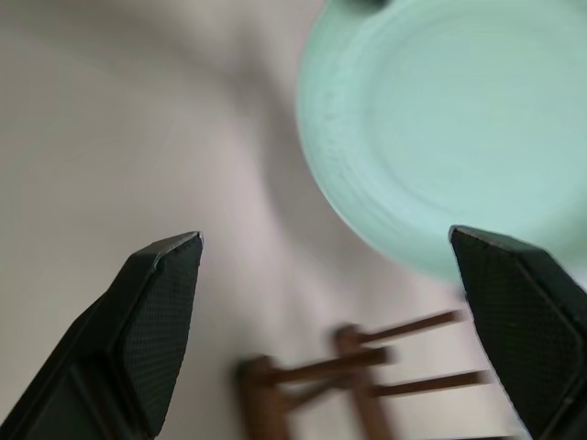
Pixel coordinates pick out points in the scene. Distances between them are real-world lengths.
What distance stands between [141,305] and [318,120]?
18.8 centimetres

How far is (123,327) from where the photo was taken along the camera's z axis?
6.1 centimetres

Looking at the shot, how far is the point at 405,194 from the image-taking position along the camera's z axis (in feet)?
0.741

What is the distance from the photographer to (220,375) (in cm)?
19.7

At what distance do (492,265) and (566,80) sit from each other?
0.623ft

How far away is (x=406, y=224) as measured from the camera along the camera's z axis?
0.222 m

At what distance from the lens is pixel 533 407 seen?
0.220ft

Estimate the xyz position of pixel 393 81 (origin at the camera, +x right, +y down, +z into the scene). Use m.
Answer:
(0.066, -0.087, 0.227)

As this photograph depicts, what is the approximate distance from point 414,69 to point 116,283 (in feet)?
0.716

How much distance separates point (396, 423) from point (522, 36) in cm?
28.9

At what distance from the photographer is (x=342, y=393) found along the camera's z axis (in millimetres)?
260

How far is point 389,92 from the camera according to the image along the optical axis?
0.228 meters

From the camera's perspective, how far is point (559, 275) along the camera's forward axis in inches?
2.65

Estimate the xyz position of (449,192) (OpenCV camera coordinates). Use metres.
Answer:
(0.098, -0.016, 0.219)

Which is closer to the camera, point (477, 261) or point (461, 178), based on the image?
point (477, 261)

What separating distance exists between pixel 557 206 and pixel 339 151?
127 mm

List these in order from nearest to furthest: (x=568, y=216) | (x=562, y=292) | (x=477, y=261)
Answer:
(x=562, y=292)
(x=477, y=261)
(x=568, y=216)

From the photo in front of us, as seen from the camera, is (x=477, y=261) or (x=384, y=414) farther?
(x=384, y=414)

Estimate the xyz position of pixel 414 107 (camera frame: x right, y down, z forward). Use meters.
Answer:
(0.079, -0.070, 0.226)

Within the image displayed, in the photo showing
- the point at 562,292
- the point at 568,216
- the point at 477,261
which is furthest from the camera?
the point at 568,216

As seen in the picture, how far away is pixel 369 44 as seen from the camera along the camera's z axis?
22.4 centimetres

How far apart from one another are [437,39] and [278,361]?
0.223 m
